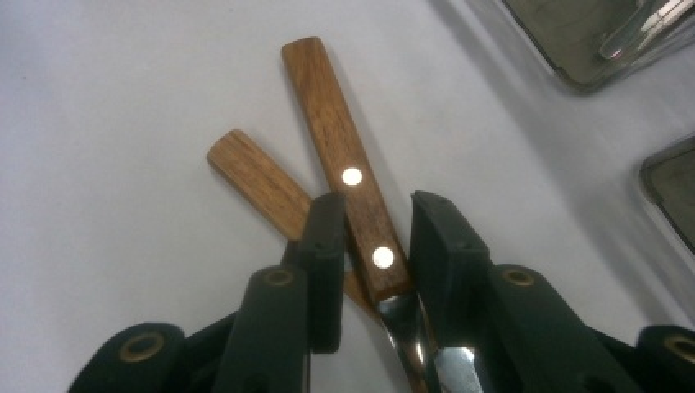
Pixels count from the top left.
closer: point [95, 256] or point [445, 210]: point [445, 210]
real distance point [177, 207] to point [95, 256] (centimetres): 3
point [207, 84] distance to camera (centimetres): 14
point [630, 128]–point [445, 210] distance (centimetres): 10
